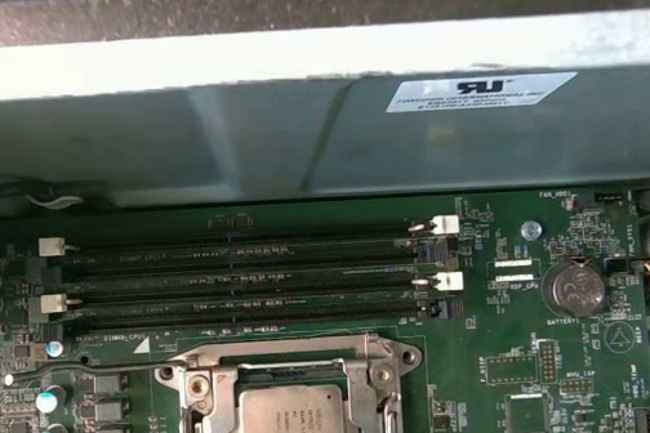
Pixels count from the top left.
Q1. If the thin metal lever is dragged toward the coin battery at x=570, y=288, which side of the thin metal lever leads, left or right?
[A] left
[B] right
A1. B

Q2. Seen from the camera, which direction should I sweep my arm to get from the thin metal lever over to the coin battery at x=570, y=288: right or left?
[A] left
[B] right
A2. B

